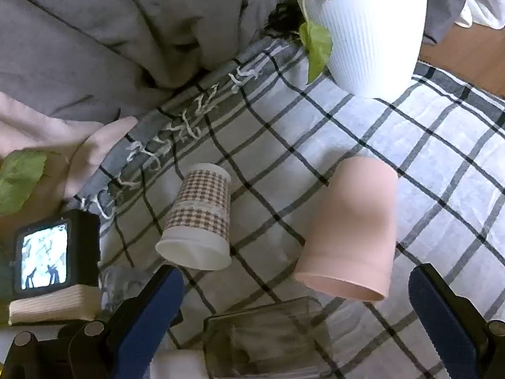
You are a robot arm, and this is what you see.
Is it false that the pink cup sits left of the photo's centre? yes
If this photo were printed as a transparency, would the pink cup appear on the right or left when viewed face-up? right
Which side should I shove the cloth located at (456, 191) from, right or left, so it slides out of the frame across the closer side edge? left
